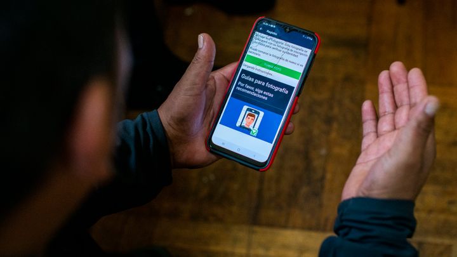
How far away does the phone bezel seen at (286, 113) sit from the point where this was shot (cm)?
It's about 66cm away.

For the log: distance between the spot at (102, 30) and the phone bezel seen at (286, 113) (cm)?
Close to 29cm.

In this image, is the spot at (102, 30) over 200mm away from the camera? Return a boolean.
True

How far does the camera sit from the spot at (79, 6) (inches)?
It's roughly 16in from the lens.

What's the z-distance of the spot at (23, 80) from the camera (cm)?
About 39cm from the camera.

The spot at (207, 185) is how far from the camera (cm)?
82cm from the camera.

